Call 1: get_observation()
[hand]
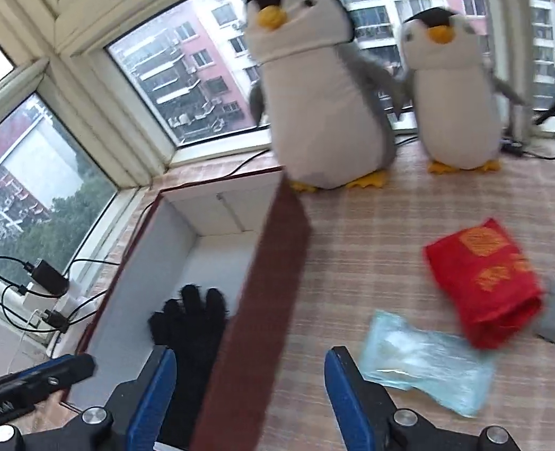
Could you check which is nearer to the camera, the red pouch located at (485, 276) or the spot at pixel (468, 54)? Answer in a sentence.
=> Between the red pouch located at (485, 276) and the spot at pixel (468, 54), the one more in the foreground is the red pouch located at (485, 276).
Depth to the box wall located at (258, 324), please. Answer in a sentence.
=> Measured from the camera, the box wall located at (258, 324) is 28.1cm away.
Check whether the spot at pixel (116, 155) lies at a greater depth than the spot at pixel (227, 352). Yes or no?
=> Yes.
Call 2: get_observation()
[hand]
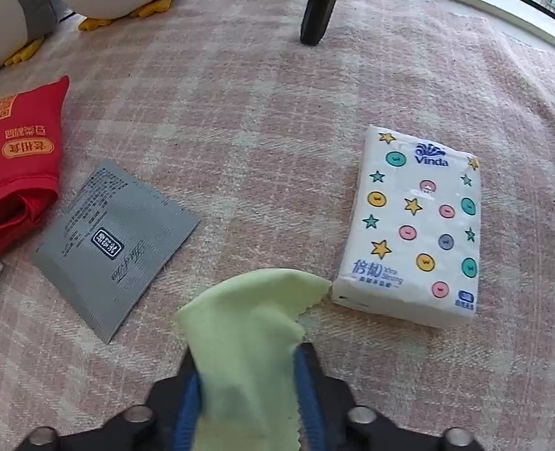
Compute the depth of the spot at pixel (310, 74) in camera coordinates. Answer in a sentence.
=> From where the picture was taken, the spot at pixel (310, 74) is about 18.5cm away.
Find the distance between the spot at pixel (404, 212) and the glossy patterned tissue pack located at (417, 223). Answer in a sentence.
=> The glossy patterned tissue pack located at (417, 223) lies at a distance from the spot at pixel (404, 212) of about 0.6cm.
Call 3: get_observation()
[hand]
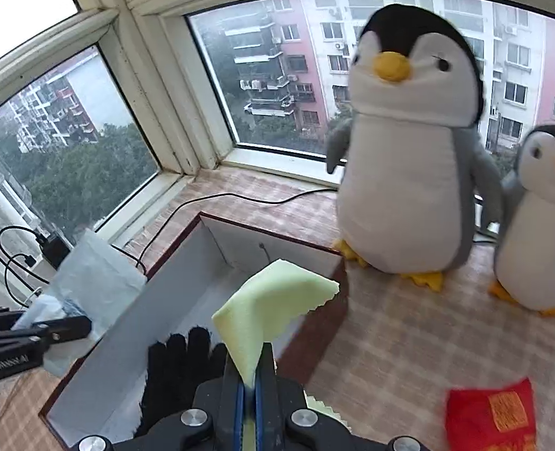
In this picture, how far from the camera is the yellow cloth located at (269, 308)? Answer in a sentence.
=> In camera coordinates, the yellow cloth located at (269, 308) has a depth of 11.9cm.
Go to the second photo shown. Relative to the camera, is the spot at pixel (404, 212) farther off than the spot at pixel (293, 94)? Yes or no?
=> No.
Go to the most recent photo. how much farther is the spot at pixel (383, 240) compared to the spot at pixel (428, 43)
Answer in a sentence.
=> The range offset of the spot at pixel (383, 240) beyond the spot at pixel (428, 43) is 12.0cm.
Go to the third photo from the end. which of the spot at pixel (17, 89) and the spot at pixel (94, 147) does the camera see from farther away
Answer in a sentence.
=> Seen from the camera, of the spot at pixel (17, 89) and the spot at pixel (94, 147) the further one is the spot at pixel (94, 147).
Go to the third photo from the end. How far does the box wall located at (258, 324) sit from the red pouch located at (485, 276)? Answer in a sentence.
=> The 3D distance between the red pouch located at (485, 276) and the box wall located at (258, 324) comes to 21.2cm.
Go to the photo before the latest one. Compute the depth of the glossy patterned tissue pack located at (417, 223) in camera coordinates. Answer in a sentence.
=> The z-distance from the camera to the glossy patterned tissue pack located at (417, 223) is 11.2cm.
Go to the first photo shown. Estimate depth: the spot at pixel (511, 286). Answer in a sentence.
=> Along the camera's viewing axis, the spot at pixel (511, 286) is 23.7cm out.
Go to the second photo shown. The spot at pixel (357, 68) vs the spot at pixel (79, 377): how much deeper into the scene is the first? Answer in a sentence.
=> The camera's distance to the spot at pixel (357, 68) is greater than its distance to the spot at pixel (79, 377) by 6.2cm.
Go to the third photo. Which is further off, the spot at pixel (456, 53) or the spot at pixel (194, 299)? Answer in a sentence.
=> Comparing the spot at pixel (194, 299) and the spot at pixel (456, 53), the more distant object is the spot at pixel (194, 299).
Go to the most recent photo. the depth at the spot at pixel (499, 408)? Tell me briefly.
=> The spot at pixel (499, 408) is at a depth of 20.9cm.
